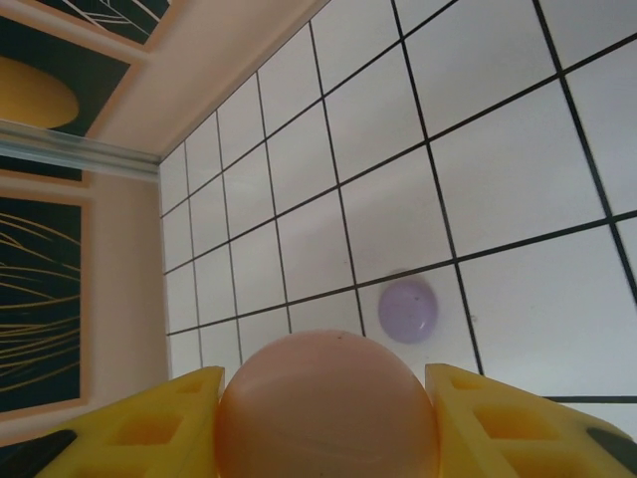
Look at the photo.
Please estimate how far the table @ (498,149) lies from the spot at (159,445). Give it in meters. 0.284 meters
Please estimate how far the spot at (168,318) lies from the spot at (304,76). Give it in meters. 0.432 meters
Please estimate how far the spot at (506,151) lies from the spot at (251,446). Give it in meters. 0.266 meters
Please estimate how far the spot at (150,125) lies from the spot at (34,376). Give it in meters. 0.419 meters
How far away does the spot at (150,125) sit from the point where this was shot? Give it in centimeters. 65.3 centimeters
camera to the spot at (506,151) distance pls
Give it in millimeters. 274 millimeters
